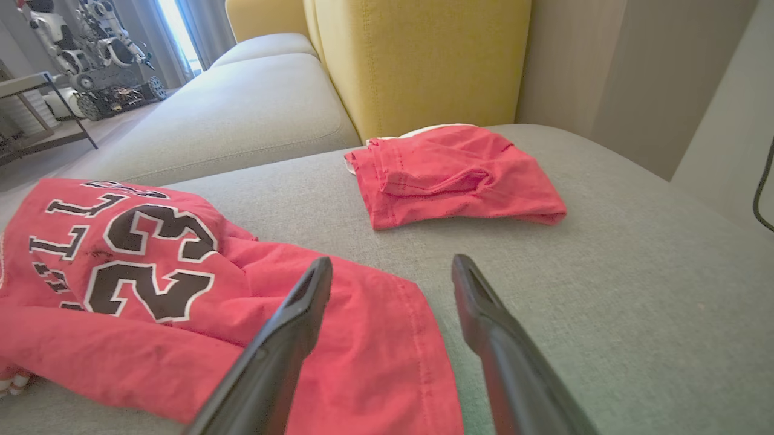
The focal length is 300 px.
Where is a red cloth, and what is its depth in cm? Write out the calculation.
Location: (453, 175)
Edges: (357, 179), (544, 173)
Apparent span = √((544 − 357)² + (179 − 173)²) = 187 px
Real span ≈ 16.0 cm
Distance from the camera = focal length × real span / apparent span = 300 × 16.0 / 187 = 25.7 cm
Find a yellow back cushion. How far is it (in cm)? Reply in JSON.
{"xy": [424, 61], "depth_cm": 48.9}
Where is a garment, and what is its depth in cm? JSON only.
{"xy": [120, 351], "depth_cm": 15.6}
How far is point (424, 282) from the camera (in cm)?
20.9
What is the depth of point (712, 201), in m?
0.522
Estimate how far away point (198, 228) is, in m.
0.207
